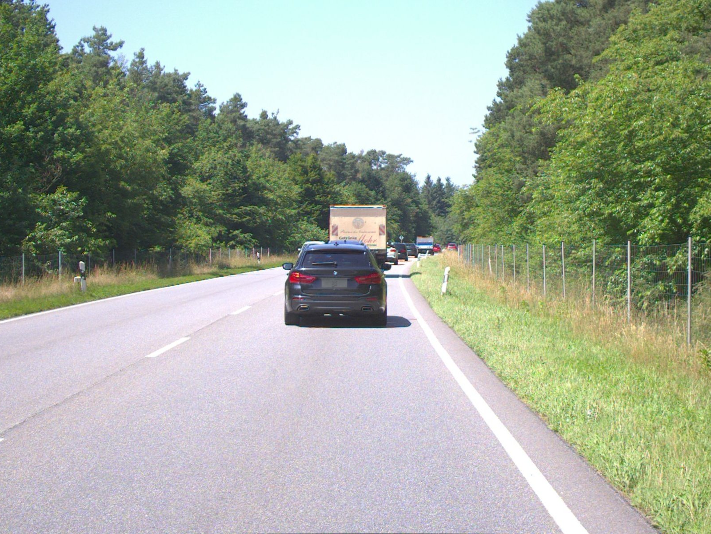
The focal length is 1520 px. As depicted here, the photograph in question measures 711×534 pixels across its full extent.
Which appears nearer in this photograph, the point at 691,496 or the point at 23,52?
the point at 691,496

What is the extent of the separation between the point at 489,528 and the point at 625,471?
1.77 meters

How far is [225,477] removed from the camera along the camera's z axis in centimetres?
978

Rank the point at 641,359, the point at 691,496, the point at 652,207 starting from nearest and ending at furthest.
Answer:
the point at 691,496 < the point at 641,359 < the point at 652,207

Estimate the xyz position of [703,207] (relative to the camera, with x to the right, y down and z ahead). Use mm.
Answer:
(8494, -1452, 37148)

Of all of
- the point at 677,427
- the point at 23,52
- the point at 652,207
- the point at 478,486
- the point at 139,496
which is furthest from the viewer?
the point at 23,52

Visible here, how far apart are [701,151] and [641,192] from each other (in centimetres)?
221

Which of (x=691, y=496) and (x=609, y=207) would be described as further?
(x=609, y=207)

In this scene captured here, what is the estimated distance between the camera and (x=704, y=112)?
36664 millimetres

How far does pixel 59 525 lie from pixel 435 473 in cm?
290

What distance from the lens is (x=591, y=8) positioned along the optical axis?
3133 inches

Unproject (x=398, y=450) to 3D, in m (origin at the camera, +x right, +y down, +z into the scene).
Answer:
(0.32, 1.34, 11.25)

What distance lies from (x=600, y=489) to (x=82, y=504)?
3.16 m

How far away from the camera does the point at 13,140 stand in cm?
6025

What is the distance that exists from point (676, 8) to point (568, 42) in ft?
89.1

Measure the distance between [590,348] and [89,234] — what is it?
37454mm

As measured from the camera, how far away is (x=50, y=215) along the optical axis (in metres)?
56.6

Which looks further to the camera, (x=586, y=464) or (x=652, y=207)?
(x=652, y=207)

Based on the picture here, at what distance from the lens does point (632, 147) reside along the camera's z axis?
38.1m

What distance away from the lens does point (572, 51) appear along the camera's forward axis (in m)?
79.5

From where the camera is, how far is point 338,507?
28.9 ft

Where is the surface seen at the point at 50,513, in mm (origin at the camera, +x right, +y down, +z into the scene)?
(-1693, 1360, 8464)

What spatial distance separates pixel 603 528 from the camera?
8198 mm
